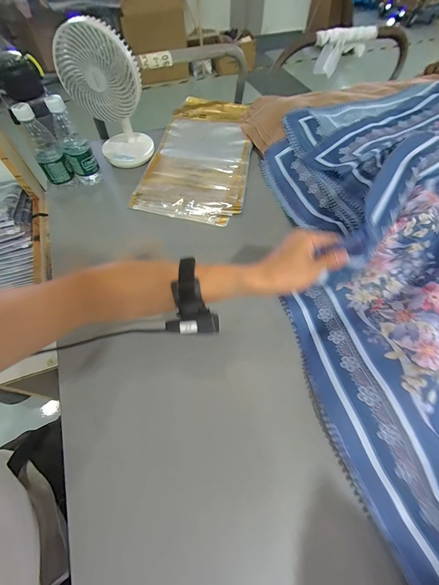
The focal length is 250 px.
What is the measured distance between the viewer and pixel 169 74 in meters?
2.042

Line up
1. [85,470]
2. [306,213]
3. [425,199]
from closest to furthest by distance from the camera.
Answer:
[85,470]
[425,199]
[306,213]

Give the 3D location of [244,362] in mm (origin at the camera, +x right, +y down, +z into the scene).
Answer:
(42, 121, 425)

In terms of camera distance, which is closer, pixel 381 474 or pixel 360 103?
pixel 381 474

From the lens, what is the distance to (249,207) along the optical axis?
56.7 centimetres

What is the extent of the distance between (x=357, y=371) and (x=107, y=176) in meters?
0.698

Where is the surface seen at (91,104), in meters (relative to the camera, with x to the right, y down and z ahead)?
(-0.282, -0.414, 0.541)

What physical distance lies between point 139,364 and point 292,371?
0.831 feet

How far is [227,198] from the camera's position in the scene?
573mm

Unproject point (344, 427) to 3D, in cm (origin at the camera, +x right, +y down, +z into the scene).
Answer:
(16.8, 18.2, 33.0)

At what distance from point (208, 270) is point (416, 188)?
1.453 feet

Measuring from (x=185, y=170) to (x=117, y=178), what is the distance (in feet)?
0.580

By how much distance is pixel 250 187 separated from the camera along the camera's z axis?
60.1 centimetres

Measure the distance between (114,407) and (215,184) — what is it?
50.3cm

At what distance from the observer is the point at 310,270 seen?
305 mm

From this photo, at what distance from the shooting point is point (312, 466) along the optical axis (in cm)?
35.8

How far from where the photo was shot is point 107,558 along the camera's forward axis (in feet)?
1.044

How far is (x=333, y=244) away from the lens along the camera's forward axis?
1.040 feet

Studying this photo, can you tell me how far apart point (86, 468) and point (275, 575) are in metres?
0.278

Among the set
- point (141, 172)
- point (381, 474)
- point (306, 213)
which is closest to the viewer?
point (381, 474)

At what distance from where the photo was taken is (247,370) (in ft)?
1.390

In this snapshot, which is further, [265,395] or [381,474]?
[265,395]

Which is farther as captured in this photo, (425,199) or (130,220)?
(130,220)
